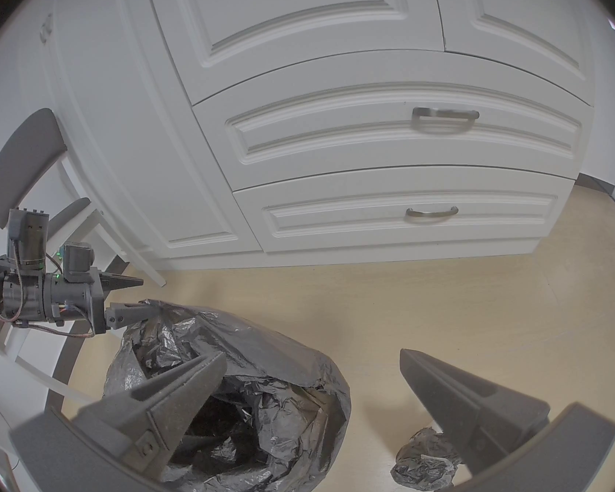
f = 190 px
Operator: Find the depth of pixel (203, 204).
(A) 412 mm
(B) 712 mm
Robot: A
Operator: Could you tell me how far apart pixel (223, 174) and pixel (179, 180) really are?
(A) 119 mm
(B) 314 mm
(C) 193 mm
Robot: A
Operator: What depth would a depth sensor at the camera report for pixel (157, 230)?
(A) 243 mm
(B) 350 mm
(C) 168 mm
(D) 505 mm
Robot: D
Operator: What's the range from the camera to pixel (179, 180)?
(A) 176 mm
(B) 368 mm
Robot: B
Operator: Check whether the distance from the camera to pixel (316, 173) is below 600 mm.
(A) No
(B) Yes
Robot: B
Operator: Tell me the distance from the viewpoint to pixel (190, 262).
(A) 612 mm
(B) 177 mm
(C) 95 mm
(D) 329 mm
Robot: A
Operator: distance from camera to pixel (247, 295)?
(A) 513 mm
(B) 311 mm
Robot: A
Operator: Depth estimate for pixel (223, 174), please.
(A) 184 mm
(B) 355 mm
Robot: B
